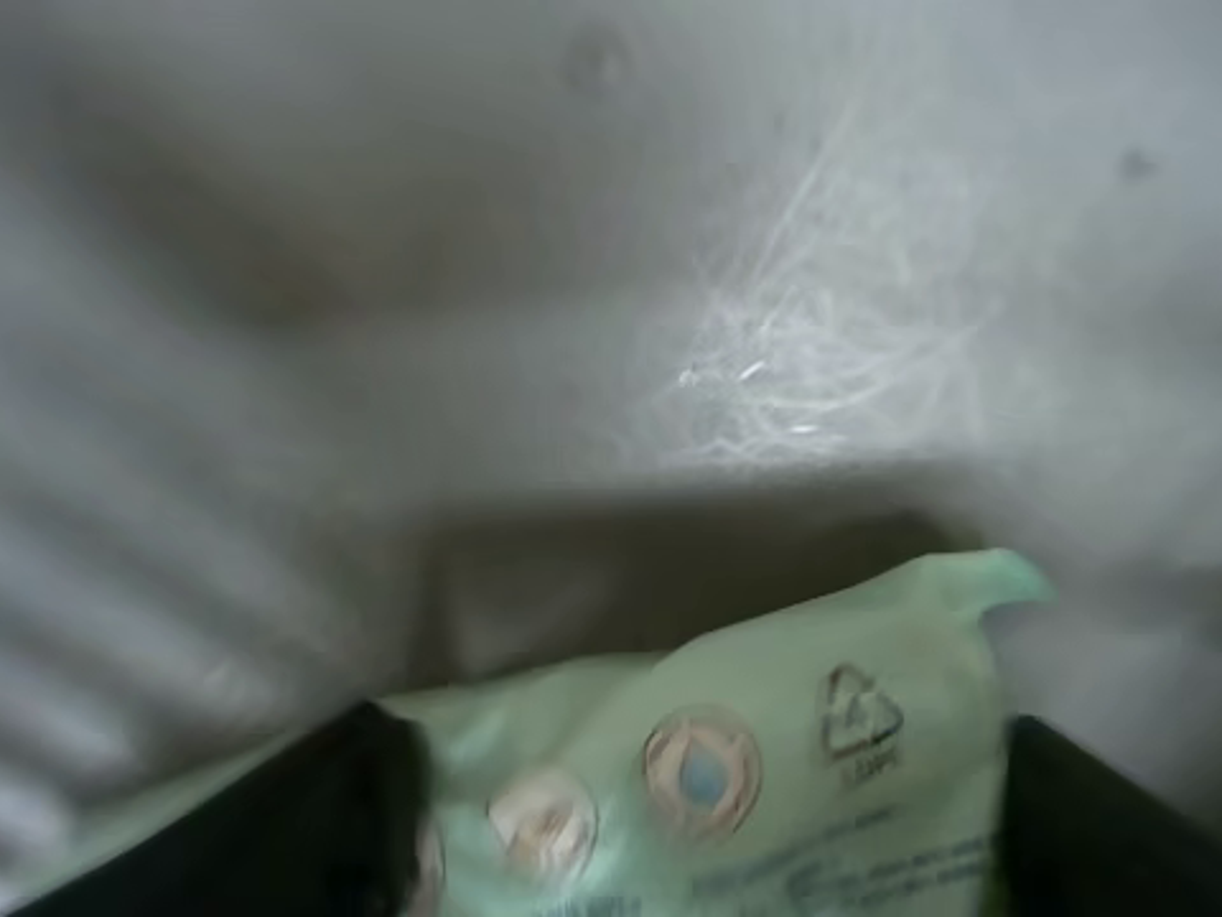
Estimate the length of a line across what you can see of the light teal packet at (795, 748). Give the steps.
True size ≈ 5.6 cm
Opposite edges: (433, 782), (1001, 730)
Size in the image = √((1001 − 433)² + (782 − 730)²) = 570 px
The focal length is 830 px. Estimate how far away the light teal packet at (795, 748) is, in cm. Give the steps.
Depth = focal length × true size / size in the image = 830 × 5.6 / 570 = 8.2 cm
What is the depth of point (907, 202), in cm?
9.2
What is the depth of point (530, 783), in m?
0.08
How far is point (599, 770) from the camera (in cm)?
7.5
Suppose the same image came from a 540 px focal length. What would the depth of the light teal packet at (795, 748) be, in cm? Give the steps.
Depth = focal length × true size / size in the image = 540 × 5.6 / 570 = 5.3 cm
